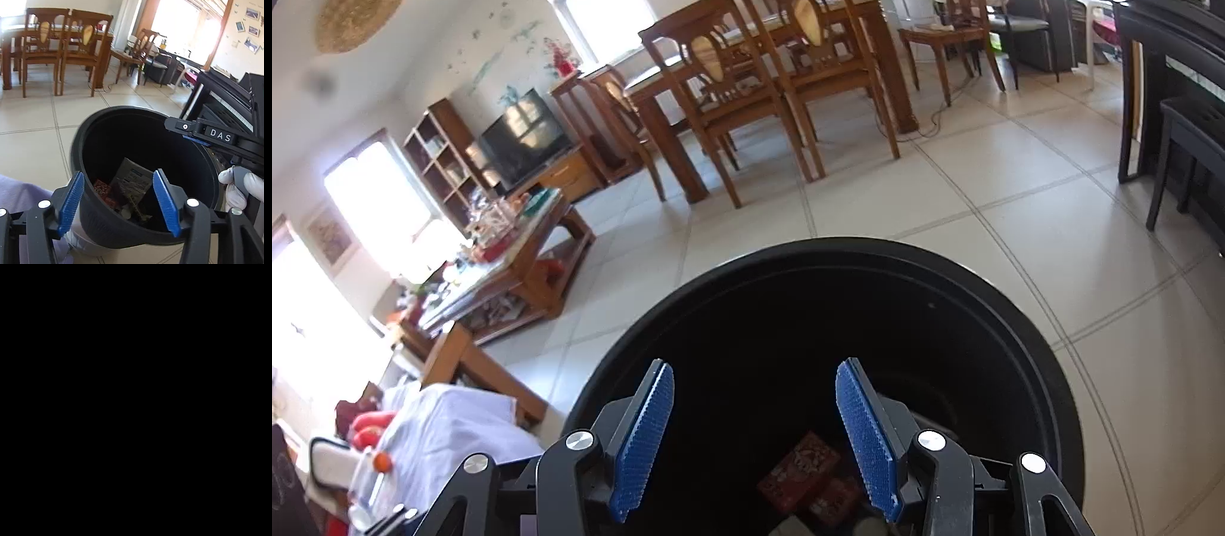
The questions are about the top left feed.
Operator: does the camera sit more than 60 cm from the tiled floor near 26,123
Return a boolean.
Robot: True
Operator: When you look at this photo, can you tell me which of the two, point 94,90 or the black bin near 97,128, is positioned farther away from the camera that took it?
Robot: point 94,90
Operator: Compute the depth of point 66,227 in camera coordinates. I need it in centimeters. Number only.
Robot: 7
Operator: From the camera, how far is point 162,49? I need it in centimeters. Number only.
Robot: 274
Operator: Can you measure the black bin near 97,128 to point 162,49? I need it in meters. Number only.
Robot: 3.00
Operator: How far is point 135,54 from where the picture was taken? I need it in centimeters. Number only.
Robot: 257
